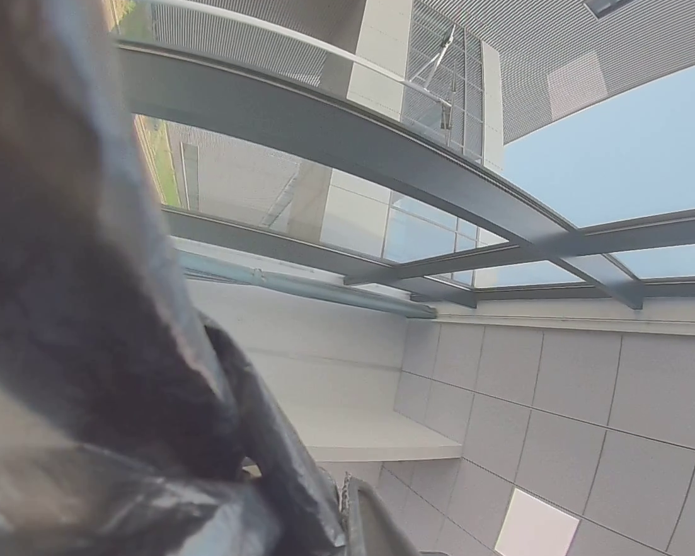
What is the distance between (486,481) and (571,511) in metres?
0.768

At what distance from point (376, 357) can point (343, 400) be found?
587mm

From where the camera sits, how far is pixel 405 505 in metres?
2.898

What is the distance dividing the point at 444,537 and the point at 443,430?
3.294 ft

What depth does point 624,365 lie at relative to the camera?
1613 mm

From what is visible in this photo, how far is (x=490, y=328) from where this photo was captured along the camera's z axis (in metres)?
2.670

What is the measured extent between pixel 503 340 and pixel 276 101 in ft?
8.094

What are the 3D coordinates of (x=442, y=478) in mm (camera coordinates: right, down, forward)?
(901, 1829, 2632)

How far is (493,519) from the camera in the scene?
2.044 meters

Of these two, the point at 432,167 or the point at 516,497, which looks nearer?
the point at 432,167

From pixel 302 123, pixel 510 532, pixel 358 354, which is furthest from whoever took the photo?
pixel 358 354

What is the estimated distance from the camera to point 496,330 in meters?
2.600

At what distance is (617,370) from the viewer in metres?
1.643

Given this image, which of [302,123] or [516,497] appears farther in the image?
[516,497]

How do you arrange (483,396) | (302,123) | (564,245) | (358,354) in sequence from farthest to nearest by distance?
(358,354) > (483,396) > (564,245) > (302,123)

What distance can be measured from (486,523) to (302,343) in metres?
2.296

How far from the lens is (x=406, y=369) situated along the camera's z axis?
138.55 inches

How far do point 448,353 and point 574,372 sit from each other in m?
1.273

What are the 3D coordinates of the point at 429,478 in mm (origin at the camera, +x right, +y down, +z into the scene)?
(819, 1911, 2771)

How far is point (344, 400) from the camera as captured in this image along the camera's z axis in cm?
328.1

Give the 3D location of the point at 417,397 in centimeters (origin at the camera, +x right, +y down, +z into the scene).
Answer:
(74.4, 123.5, 324.5)

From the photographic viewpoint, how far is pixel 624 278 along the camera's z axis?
1.493 metres

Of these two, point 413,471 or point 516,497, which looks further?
point 413,471
